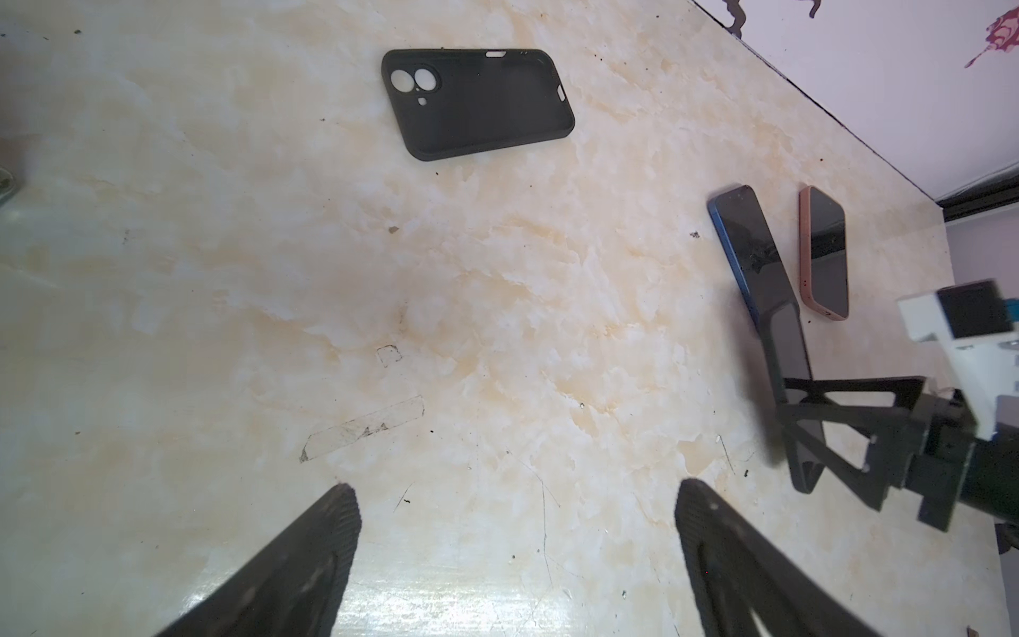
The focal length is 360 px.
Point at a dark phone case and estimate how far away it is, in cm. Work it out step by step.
Pixel: (493, 100)
Edges: (470, 50), (487, 149)
Size in the image = √((487 − 470)² + (149 − 50)²) = 100 px
Actual size ≈ 8.2 cm
Depth = focal length × actual size ÷ size in the image = 360 × 8.2 ÷ 100 = 29.5 cm
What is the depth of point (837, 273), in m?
0.424
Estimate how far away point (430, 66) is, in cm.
26.9
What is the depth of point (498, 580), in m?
0.220
